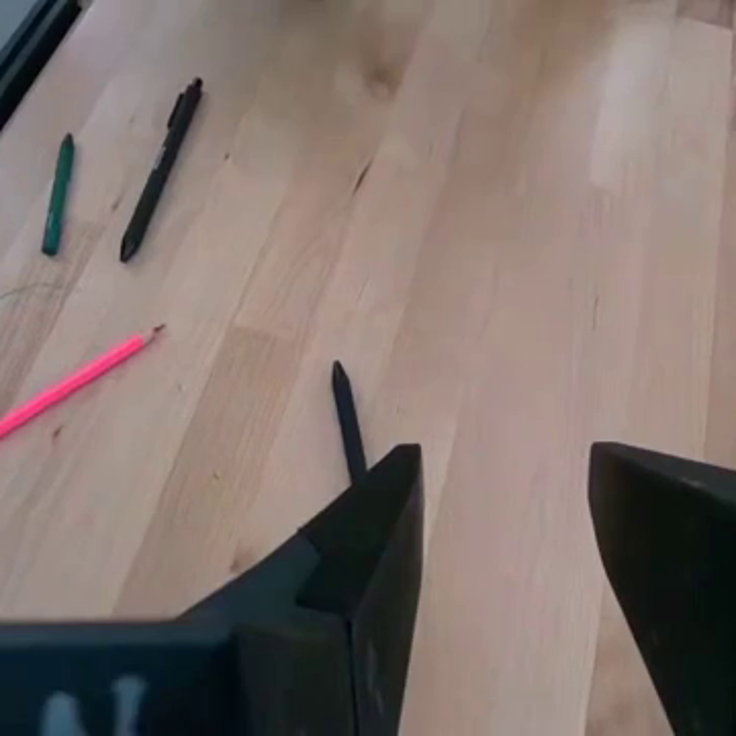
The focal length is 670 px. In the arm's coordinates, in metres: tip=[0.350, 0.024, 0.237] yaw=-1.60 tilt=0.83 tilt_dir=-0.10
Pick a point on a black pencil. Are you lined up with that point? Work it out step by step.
Black pencil: at (352, 432)
Going straight down, the gripper lands at: (435, 624)
Error right in the picture ≈ -0.048 m
Error up in the picture ≈ 0.097 m
Picture right, in the arm's axes = (cos(yaw), sin(yaw)) = (cos(-1.60), sin(-1.60)) = (-0.029, -1.000)
Picture up, in the arm's axes = (-sin(yaw), cos(yaw)) = (1.000, -0.029)
Move = error right × picture right + error up × picture up = -0.048 × (-0.029, -1.000) + 0.097 × (1.000, -0.029) = (0.098, 0.045) m
Target = tip + move = (0.350, 0.024) + (0.098, 0.045) = (0.448, 0.069) m
Length of the move = √(0.098² + 0.045²) = 0.108 m
Lined up (within 0.02 m)? 0.108 ≥ 0.02, so no
